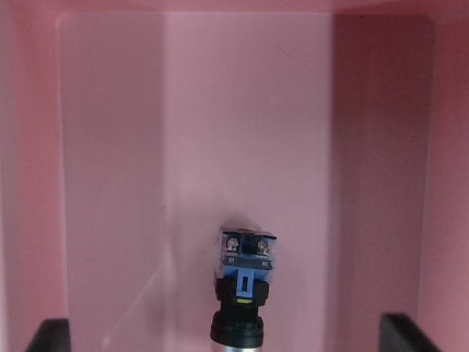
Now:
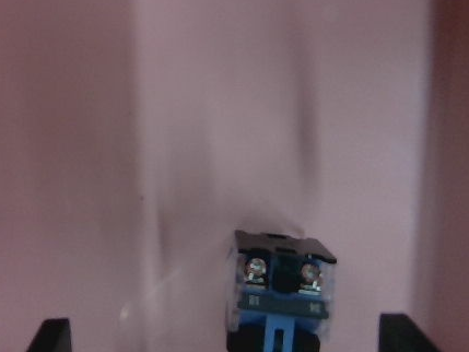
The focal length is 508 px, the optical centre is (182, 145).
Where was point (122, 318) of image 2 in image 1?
[150, 282]
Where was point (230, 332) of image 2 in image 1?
[217, 279]
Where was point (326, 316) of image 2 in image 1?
[271, 268]
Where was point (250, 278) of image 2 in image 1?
[229, 248]
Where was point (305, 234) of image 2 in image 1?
[262, 229]
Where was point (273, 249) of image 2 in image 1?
[242, 232]
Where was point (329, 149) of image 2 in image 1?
[275, 178]
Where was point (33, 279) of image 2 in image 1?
[97, 256]
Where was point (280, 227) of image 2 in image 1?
[247, 226]
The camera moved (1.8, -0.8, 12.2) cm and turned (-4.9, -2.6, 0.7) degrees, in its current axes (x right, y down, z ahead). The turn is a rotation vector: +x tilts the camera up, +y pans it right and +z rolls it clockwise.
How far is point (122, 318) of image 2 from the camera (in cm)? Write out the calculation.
Match in image 1: (150, 282)
Lens distortion: small
Corrected for the turn = (150, 282) rotated by (4.9, 2.6, -0.7) degrees = (175, 236)
Parallax in y = 236 - 318 = -82 px
Pixels from centre = 236 - 145 = 91 px
Depth = (focal length * move down - pixels from centre * move ahead) / parallax = (508 * (-0.8) - 91 * 12.2) / (-82) = (-406.4 - 1110.2) / (-82) = -1516.6 / (-82) = 18.5 cm
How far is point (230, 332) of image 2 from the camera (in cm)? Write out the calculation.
Match in image 1: (217, 279)
Lens distortion: small
Corrected for the turn = (217, 279) rotated by (4.9, 2.6, -0.7) degrees = (241, 233)
Parallax in y = 233 - 332 = -99 px
Pixels from centre = 233 - 145 = 88 px
Depth = (focal length * move down - pixels from centre * move ahead) / parallax = (508 * (-0.8) - 88 * 12.2) / (-99) = (-406.4 - 1073.6) / (-99) = -1480 / (-99) = 14.9 cm
